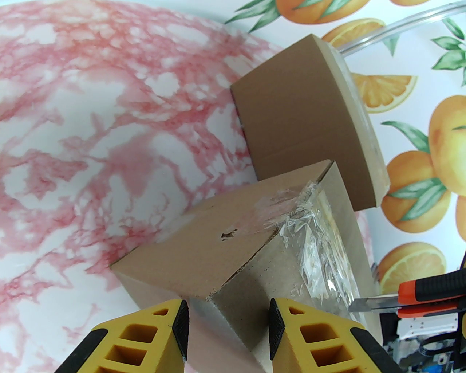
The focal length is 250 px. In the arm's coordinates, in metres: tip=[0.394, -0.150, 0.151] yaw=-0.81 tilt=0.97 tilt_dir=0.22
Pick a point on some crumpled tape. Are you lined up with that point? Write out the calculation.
Crumpled tape: pixel (320, 233)
Spot straight below the gripper: (214, 301)
Error right in the image ≈ 0.054 m
Error up in the image ≈ 0.029 m
Image right, in the arm's axes = (cos(yaw), sin(yaw)) = (cos(-0.81), sin(-0.81)) = (0.689, -0.724)
Image up, in the arm's axes = (-sin(yaw), cos(yaw)) = (0.724, 0.689)
Move = error right * image right + error up * image up = 0.054 * (0.689, -0.724) + 0.029 * (0.724, 0.689) = (0.058, -0.019) m
New position = tip + move = (0.394, -0.150) + (0.058, -0.019) = (0.452, -0.169) m
Distance to move = sqrt(0.058^2 + (-0.019)^2) = 0.061 m
Lined up (within 0.02 m)? 0.061 >= 0.02, so no
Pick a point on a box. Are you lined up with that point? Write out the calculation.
Box: pixel (233, 255)
Spot straight below the gripper: (214, 301)
Error right in the image ≈ 0.010 m
Error up in the image ≈ 0.019 m
Image right, in the arm's axes = (cos(yaw), sin(yaw)) = (cos(-0.81), sin(-0.81)) = (0.689, -0.724)
Image up, in the arm's axes = (-sin(yaw), cos(yaw)) = (0.724, 0.689)
Move = error right * image right + error up * image up = 0.010 * (0.689, -0.724) + 0.019 * (0.724, 0.689) = (0.021, 0.006) m
New position = tip + move = (0.394, -0.150) + (0.021, 0.006) = (0.415, -0.144) m
Distance to move = sqrt(0.021^2 + 0.006^2) = 0.022 m
Lined up (within 0.02 m)? 0.022 >= 0.02, so no
